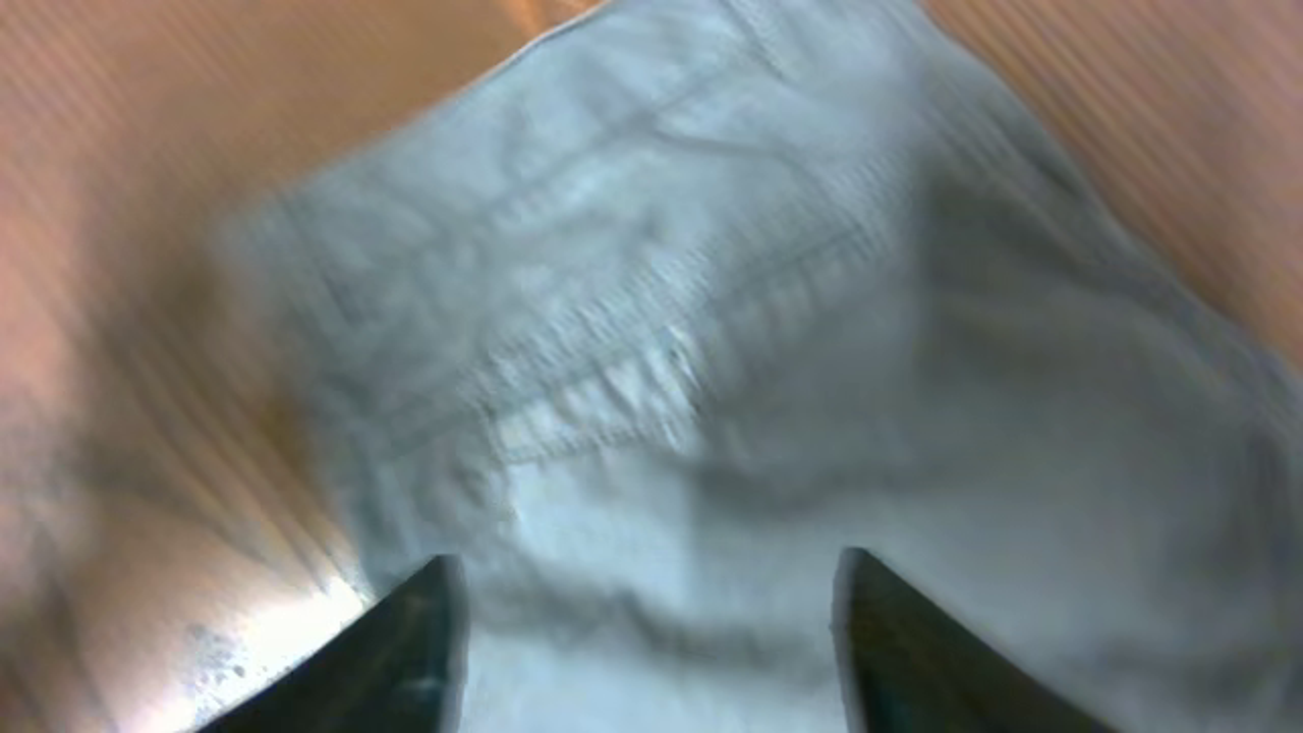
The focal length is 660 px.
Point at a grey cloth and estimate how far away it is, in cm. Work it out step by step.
Pixel: (729, 316)
Opposite edges: (296, 366), (1283, 366)
Apparent span = 1283 - 296 = 987 px
Real span: about 33.6 cm
Distance from the camera = focal length * real span / apparent span = 660 * 33.6 / 987 = 22.5 cm
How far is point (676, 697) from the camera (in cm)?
21.5
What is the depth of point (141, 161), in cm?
23.3
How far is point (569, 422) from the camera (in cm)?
22.3
